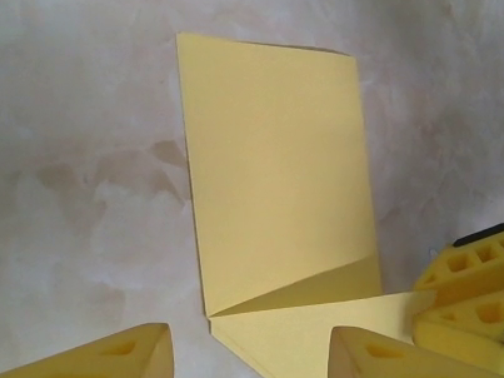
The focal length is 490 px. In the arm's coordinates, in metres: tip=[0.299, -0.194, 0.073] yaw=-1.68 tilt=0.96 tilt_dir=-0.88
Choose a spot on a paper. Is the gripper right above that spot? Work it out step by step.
Paper: pixel (275, 135)
Where the gripper would land: (99, 320)
Error right in the picture ≈ 0.067 m
Error up in the picture ≈ 0.064 m
Picture right, in the arm's axes = (cos(yaw), sin(yaw)) = (cos(-1.68), sin(-1.68)) = (-0.109, -0.994)
Picture up, in the arm's axes = (-sin(yaw), cos(yaw)) = (0.994, -0.109)
Move = error right * picture right + error up * picture up = 0.067 * (-0.109, -0.994) + 0.064 * (0.994, -0.109) = (0.056, -0.074) m
New position = tip + move = (0.299, -0.194) + (0.056, -0.074) = (0.355, -0.268) m
Distance to move = sqrt(0.056^2 + (-0.074)^2) = 0.093 m
Lined up (within 0.02 m)? 0.093 >= 0.02, so no
